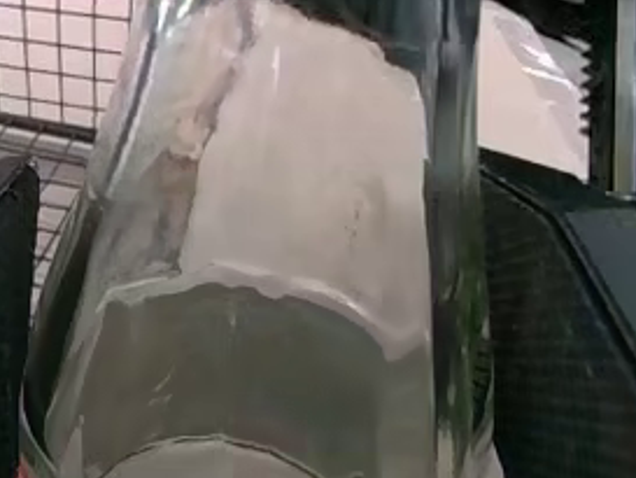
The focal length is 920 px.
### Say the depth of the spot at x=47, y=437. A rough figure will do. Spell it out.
Eight centimetres.

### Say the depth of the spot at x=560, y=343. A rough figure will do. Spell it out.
Eight centimetres.

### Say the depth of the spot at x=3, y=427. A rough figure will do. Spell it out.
Eight centimetres.

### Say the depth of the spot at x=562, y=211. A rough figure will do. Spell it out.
Eight centimetres.

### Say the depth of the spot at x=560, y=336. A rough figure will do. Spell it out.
Eight centimetres.

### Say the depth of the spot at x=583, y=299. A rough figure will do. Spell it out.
Seven centimetres.

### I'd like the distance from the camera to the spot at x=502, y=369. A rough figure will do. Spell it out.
Nine centimetres.

